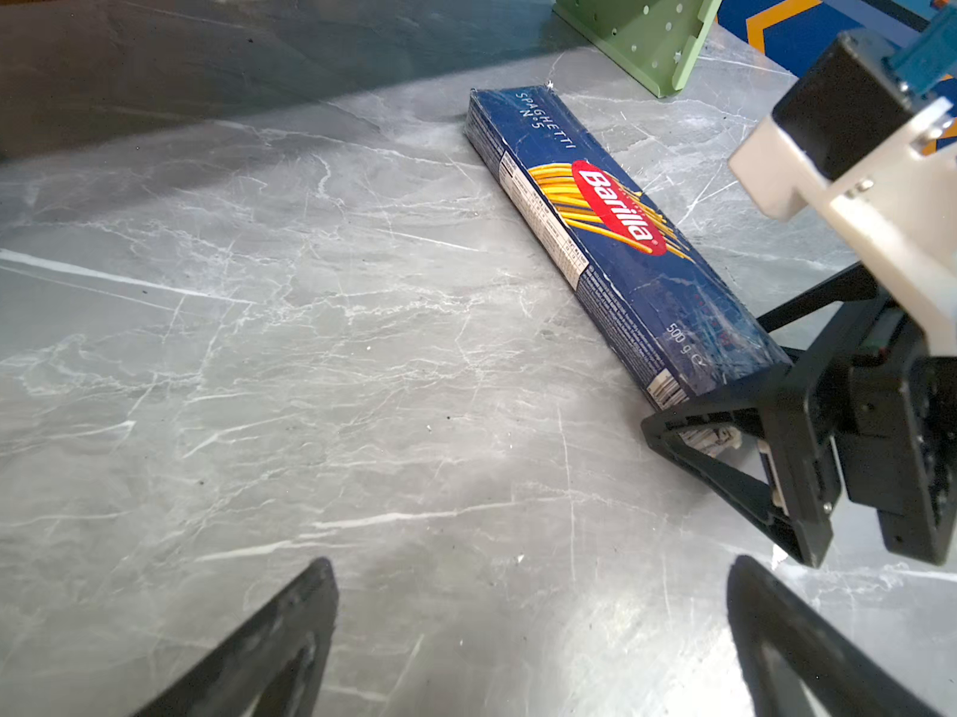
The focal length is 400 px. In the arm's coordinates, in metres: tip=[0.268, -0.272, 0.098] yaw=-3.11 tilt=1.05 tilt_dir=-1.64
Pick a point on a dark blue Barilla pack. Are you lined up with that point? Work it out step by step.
Dark blue Barilla pack: pixel (677, 327)
Going straight down, the gripper lands at: (491, 604)
Offset right in the picture ≈ 0.085 m
Offset up in the picture ≈ 0.112 m
Picture right, in the arm's axes = (cos(yaw), sin(yaw)) = (cos(-3.11), sin(-3.11)) = (-1.000, -0.032)
Picture up, in the arm's axes = (-sin(yaw), cos(yaw)) = (0.032, -1.000)
Move = offset right × picture right + offset up × picture up = 0.085 × (-1.000, -0.032) + 0.112 × (0.032, -1.000) = (-0.081, -0.115) m
Goal = tip + move = (0.268, -0.272) + (-0.081, -0.115) = (0.187, -0.387) m
Distance to move = √((-0.081)² + (-0.115)²) = 0.141 m
Lined up (within 0.02 m)? 0.141 ≥ 0.02, so no
